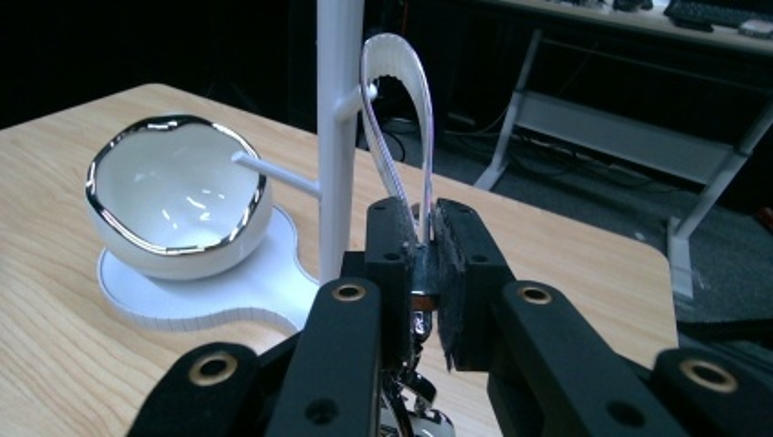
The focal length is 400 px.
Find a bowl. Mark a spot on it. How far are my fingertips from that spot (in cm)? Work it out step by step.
Where the fingertips would meet: pixel (417, 241), depth: about 11.2 cm
Bowl: pixel (181, 206), depth: about 35.5 cm
Ahead = object depth - fingertip depth = 35.5 - 11.2 = 24.3 cm
Right of the fingertips: about -19.3 cm
Down from the fingertips: about -1.7 cm
Straight-line distance = sqrt(ahead^2 + right^2 + down^2) = sqrt(24.3^2 + (-19.3)^2 + (-1.7)^2) = 31.1 cm
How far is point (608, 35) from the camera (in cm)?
102.5
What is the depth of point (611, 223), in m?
1.588
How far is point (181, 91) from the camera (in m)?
0.656
